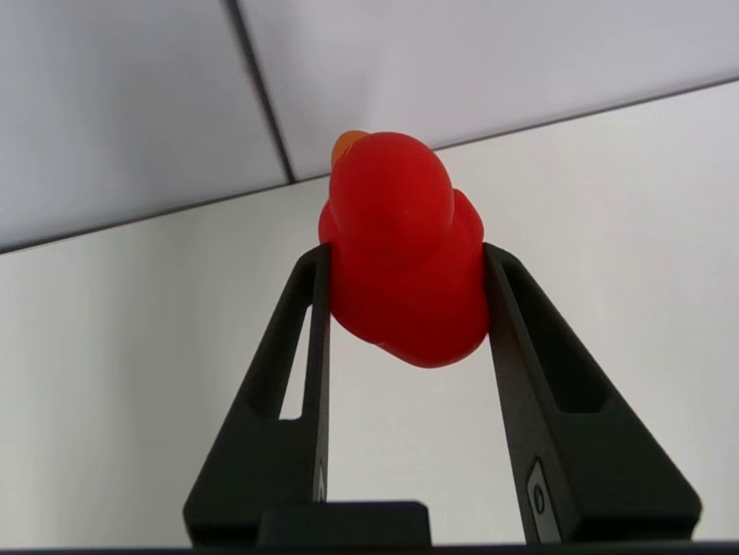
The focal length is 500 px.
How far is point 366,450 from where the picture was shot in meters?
0.27

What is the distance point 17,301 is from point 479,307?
28.7cm

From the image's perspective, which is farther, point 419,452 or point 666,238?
point 666,238

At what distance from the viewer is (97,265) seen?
0.954 ft

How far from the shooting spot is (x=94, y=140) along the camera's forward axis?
0.22m

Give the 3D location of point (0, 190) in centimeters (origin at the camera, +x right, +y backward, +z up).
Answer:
(-17.7, -23.8, 4.2)

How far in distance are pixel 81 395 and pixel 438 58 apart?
10.07 inches

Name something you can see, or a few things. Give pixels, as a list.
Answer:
- red duck (405, 253)

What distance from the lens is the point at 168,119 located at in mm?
218

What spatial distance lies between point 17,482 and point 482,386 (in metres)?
0.26

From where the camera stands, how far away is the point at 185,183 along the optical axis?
0.27 metres

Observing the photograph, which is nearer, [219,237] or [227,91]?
[227,91]

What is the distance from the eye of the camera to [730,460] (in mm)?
266

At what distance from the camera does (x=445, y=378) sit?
27.6 centimetres

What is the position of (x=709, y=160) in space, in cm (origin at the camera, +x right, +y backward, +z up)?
(21.3, -30.9, 7.3)

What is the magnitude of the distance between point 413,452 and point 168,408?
0.14 m

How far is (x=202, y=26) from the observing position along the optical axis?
17.1cm

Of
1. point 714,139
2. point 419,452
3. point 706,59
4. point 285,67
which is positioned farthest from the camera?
point 714,139
